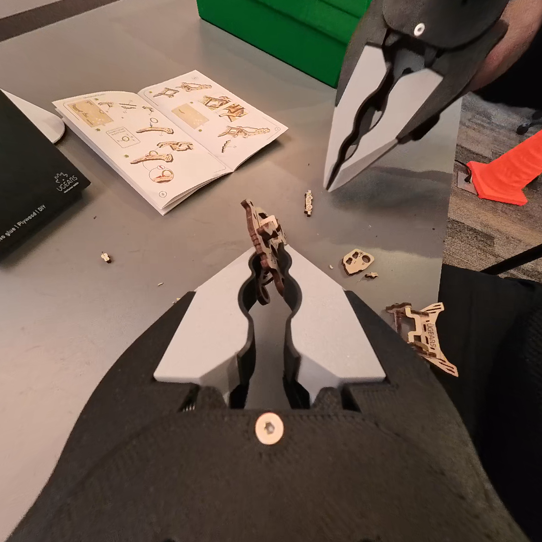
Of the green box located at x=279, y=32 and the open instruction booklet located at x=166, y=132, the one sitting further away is the green box.
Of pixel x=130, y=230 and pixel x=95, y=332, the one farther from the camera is pixel x=130, y=230.
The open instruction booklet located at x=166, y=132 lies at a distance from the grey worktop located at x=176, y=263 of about 15.3cm.
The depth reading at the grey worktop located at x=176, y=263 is 18.7cm.
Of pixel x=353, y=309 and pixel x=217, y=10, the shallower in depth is pixel x=353, y=309.
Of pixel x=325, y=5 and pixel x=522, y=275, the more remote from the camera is pixel x=522, y=275.
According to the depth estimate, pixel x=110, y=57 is 29.6cm from the camera.
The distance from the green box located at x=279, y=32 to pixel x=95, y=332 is 43.8cm.
